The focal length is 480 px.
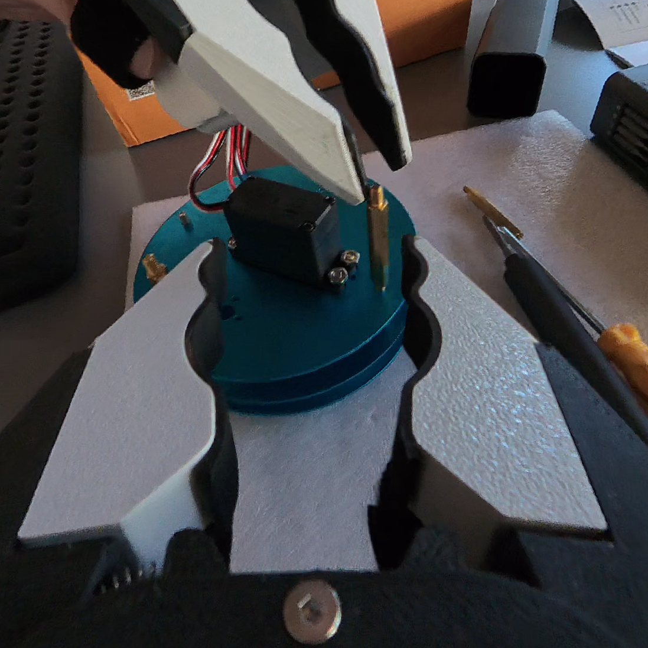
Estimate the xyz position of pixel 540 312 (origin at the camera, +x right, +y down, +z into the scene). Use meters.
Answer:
(0.089, -0.007, 0.199)

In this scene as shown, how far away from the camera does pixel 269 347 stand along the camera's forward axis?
0.17 m

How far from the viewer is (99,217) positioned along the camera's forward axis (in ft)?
0.98

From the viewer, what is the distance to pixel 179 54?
0.11 metres

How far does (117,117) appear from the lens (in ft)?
1.05

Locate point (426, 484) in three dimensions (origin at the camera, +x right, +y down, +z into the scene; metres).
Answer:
(0.015, 0.023, 0.073)

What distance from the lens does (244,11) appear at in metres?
0.11

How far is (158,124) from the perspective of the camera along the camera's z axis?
1.095 feet

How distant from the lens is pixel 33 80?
0.39m

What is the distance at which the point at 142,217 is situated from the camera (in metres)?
0.29

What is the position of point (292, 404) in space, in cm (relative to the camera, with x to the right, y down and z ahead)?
(-1.3, 2.9, 18.3)

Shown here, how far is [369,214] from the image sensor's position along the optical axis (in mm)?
154
